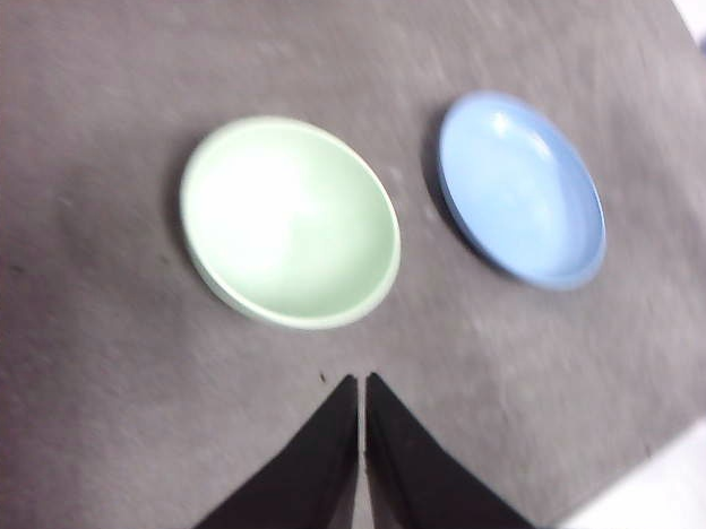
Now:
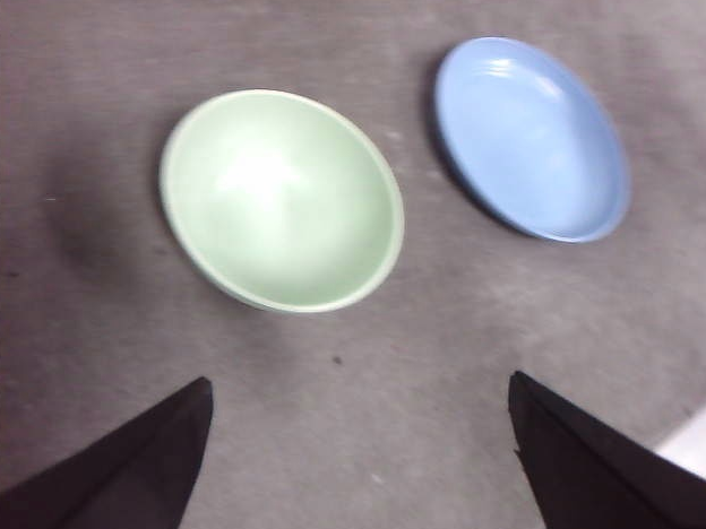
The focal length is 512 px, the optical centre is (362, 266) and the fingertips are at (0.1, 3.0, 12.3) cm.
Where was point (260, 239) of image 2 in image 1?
[266, 257]
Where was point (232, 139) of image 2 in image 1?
[249, 162]
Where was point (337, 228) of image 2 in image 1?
[338, 253]
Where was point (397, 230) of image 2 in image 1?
[396, 258]
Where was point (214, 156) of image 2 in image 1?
[231, 176]
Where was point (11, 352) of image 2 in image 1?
[7, 343]
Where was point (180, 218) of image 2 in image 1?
[194, 227]
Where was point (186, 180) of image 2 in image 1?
[203, 194]
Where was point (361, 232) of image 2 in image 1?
[361, 257]
